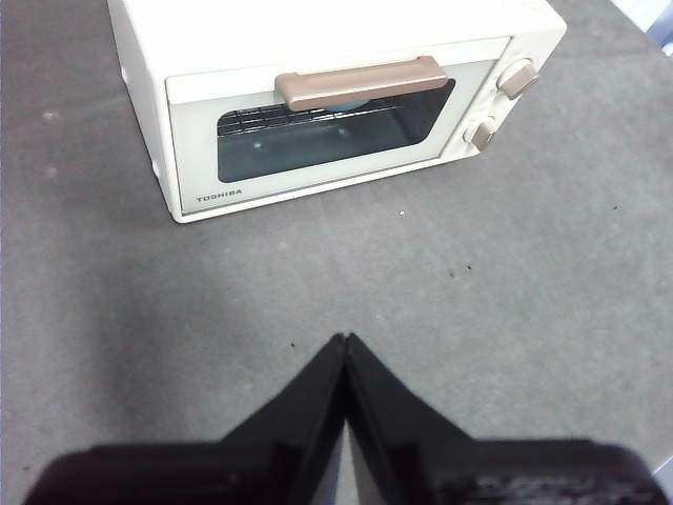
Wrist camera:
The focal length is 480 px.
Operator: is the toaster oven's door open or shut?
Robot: the toaster oven's door is shut.
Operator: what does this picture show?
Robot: a white toshiba toaster oven with a brownish handle and two knobs sits on a dark grey surface, with a black gripper at the bottom of the view.
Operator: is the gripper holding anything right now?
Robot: no, the gripper isn't holding anything.
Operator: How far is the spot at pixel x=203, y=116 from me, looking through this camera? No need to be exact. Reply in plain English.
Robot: The range from the camera to the spot at pixel x=203, y=116 is 34 cm.
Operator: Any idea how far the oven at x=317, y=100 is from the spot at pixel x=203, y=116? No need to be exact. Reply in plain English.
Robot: Measured in 3D, the distance from the oven at x=317, y=100 to the spot at pixel x=203, y=116 is 8 cm.
